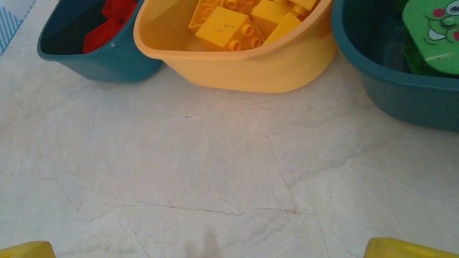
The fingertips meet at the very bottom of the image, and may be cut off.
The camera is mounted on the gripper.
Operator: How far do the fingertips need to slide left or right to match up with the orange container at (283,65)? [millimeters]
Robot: right 48
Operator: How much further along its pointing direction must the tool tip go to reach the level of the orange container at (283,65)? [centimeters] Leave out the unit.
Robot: 12.7
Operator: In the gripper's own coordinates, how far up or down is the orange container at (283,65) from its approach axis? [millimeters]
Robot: up 28
